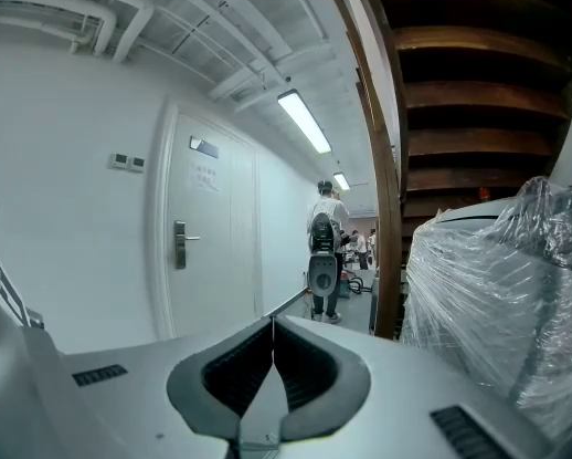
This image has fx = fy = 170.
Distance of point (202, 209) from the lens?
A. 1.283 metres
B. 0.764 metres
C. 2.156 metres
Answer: A. 1.283 metres
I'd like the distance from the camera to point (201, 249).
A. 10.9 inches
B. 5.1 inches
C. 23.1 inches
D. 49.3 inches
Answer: D. 49.3 inches
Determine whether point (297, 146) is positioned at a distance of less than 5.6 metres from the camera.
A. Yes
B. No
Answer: A. Yes
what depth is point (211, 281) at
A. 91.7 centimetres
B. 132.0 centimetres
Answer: B. 132.0 centimetres
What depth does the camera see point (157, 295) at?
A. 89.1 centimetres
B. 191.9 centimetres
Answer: A. 89.1 centimetres
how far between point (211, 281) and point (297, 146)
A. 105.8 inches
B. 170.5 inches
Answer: A. 105.8 inches
